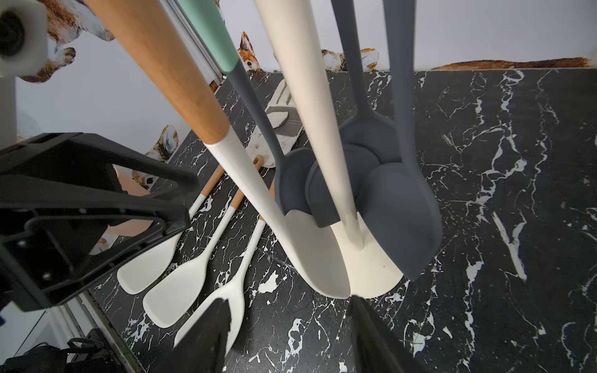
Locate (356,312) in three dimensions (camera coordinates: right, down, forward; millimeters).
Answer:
(29, 50, 91)

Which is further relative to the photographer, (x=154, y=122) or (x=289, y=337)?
(x=154, y=122)

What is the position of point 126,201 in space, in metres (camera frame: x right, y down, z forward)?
(-0.084, 0.006, 0.108)

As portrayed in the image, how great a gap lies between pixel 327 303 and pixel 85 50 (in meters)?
0.72

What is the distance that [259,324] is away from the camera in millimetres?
332

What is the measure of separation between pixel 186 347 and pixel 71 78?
682mm

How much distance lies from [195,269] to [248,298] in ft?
0.41

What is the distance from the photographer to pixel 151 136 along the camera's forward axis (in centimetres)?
63.9

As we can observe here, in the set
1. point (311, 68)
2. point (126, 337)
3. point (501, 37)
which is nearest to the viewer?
point (311, 68)

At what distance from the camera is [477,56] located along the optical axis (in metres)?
0.39

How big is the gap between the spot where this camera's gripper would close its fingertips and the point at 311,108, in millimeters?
92

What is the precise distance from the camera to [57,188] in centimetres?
10.0

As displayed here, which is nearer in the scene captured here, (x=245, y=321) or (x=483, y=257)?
(x=483, y=257)

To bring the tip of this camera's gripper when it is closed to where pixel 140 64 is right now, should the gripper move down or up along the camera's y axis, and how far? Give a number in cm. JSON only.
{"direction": "up", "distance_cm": 8.5}

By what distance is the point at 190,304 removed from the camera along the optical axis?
36.2 cm

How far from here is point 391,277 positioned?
0.953ft

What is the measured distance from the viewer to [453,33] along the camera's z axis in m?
0.38

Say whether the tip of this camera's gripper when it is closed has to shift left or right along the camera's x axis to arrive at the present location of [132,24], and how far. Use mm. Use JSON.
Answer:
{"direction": "left", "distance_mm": 42}

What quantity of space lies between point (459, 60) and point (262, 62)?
0.49 meters

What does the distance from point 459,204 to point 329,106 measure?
11.84 inches

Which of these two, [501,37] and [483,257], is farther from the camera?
[501,37]

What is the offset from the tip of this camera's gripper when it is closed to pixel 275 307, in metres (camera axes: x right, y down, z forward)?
(-0.022, 0.127, 0.239)

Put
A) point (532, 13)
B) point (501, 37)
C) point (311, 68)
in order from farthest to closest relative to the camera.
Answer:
point (501, 37) → point (532, 13) → point (311, 68)

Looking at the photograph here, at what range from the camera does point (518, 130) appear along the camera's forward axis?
317 millimetres

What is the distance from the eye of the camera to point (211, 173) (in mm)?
531

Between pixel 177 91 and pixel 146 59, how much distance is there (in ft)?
0.04

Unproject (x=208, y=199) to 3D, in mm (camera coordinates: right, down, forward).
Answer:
(-191, 24, 494)
